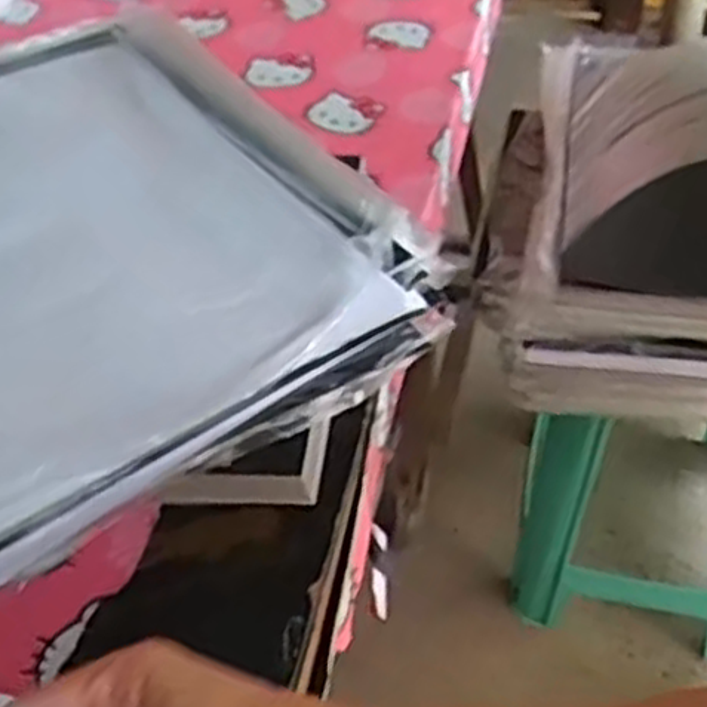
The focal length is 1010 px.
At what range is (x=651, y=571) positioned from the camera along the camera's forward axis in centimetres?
173.5

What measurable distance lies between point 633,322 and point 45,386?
25.91 inches

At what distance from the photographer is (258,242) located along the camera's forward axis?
77.0 cm

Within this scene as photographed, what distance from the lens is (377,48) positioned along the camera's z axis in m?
1.20

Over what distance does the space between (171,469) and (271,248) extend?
0.20 m

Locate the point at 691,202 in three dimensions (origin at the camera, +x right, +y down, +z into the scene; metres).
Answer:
(0.359, -0.160, 1.038)

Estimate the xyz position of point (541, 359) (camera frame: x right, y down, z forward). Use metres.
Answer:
(0.215, 0.006, 1.134)

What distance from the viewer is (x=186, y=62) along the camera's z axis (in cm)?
92.4

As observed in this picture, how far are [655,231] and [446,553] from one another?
0.80m

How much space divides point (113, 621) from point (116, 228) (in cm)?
30.0

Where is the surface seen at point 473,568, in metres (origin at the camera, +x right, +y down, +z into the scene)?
(0.204, 0.358, 1.706)

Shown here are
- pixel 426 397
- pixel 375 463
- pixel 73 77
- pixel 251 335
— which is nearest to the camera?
pixel 251 335

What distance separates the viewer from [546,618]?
1626 mm

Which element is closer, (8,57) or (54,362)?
(54,362)

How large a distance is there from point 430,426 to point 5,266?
1101mm

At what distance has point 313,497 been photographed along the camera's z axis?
70.8 centimetres

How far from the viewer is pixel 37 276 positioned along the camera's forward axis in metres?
0.77

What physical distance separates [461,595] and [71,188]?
1.06 m

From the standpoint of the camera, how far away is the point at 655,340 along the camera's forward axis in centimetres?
111.2

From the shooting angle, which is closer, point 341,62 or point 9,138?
point 9,138

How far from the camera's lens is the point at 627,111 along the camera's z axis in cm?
121.3

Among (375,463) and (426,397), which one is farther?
(426,397)

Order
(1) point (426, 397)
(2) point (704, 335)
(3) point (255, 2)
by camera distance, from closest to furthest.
(2) point (704, 335)
(3) point (255, 2)
(1) point (426, 397)
